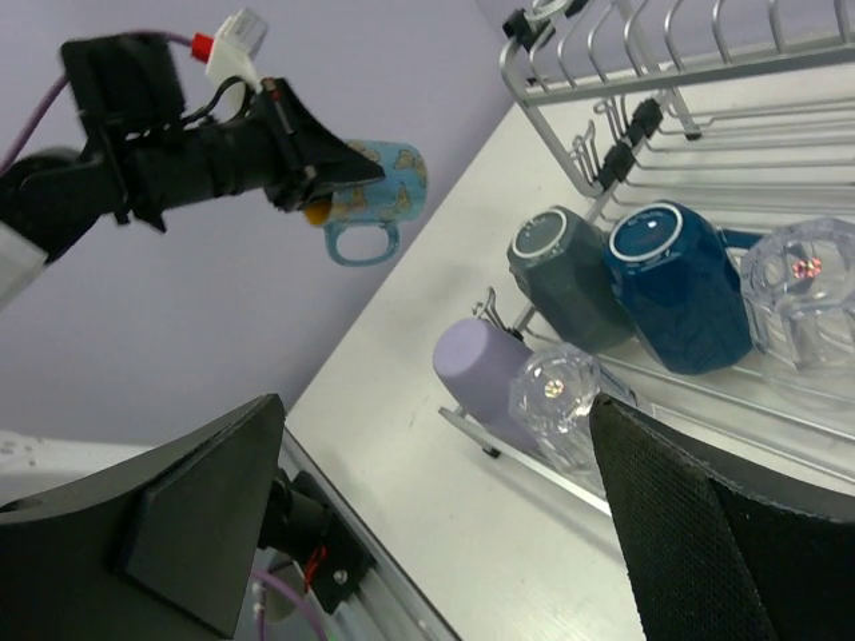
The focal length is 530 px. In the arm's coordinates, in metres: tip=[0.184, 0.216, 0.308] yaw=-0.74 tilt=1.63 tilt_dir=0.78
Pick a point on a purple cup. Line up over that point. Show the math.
Purple cup: at (478, 357)
Spot straight below the gripper: (741, 628)
Offset right in the picture ≈ -0.077 m
Offset up in the picture ≈ 0.156 m
Picture right, in the arm's axes = (cos(yaw), sin(yaw)) = (cos(-0.74), sin(-0.74)) = (0.738, -0.674)
Picture up, in the arm's axes = (-sin(yaw), cos(yaw)) = (0.674, 0.738)
Move = offset right × picture right + offset up × picture up = -0.077 × (0.738, -0.674) + 0.156 × (0.674, 0.738) = (0.048, 0.167) m
Goal = tip + move = (0.184, 0.216) + (0.048, 0.167) = (0.232, 0.383) m
Distance to move = √(0.048² + 0.167²) = 0.174 m
Lined up to begin with (within 0.02 m)? 0.174 ≥ 0.02, so no
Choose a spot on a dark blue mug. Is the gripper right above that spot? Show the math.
Dark blue mug: at (675, 279)
Spot straight below the gripper: (741, 628)
Offset right in the picture ≈ 0.060 m (measured parallel to the ground, though from here the point appears left of the landing spot)
Offset up in the picture ≈ 0.151 m
Picture right, in the arm's axes = (cos(yaw), sin(yaw)) = (cos(-0.74), sin(-0.74)) = (0.738, -0.674)
Picture up, in the arm's axes = (-sin(yaw), cos(yaw)) = (0.674, 0.738)
Move = offset right × picture right + offset up × picture up = 0.060 × (0.738, -0.674) + 0.151 × (0.674, 0.738) = (0.146, 0.071) m
Goal = tip + move = (0.184, 0.216) + (0.146, 0.071) = (0.330, 0.287) m
Distance to move = √(0.146² + 0.071²) = 0.162 m
Lined up (within 0.02 m)? 0.162 ≥ 0.02, so no
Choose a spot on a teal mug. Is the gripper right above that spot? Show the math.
Teal mug: at (384, 203)
Spot straight below the gripper: (741, 628)
Offset right in the picture ≈ -0.144 m
Offset up in the picture ≈ 0.363 m
Picture right, in the arm's axes = (cos(yaw), sin(yaw)) = (cos(-0.74), sin(-0.74)) = (0.738, -0.674)
Picture up, in the arm's axes = (-sin(yaw), cos(yaw)) = (0.674, 0.738)
Move = offset right × picture right + offset up × picture up = -0.144 × (0.738, -0.674) + 0.363 × (0.674, 0.738) = (0.138, 0.365) m
Goal = tip + move = (0.184, 0.216) + (0.138, 0.365) = (0.322, 0.581) m
Distance to move = √(0.138² + 0.365²) = 0.390 m
Lined up (within 0.02 m)? 0.390 ≥ 0.02, so no
